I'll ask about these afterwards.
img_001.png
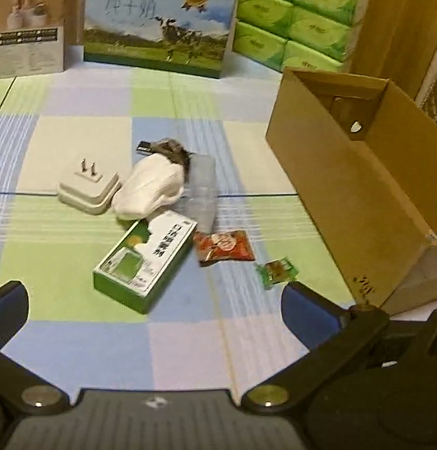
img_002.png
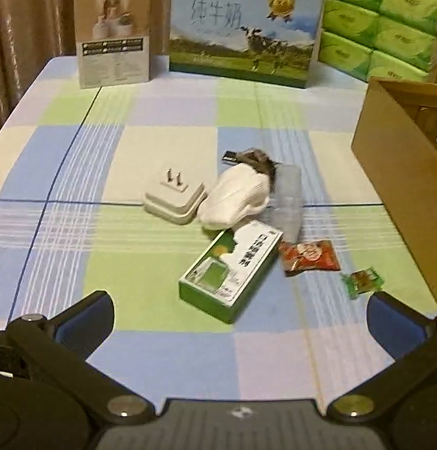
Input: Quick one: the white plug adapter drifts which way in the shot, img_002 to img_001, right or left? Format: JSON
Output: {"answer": "left"}
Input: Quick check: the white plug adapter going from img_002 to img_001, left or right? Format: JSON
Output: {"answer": "left"}
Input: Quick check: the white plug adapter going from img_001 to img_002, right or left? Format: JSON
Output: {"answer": "right"}
